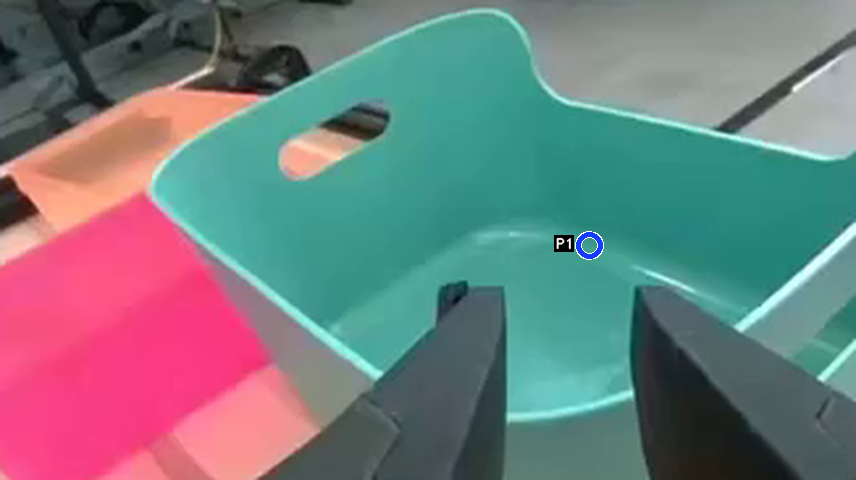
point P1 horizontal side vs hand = right
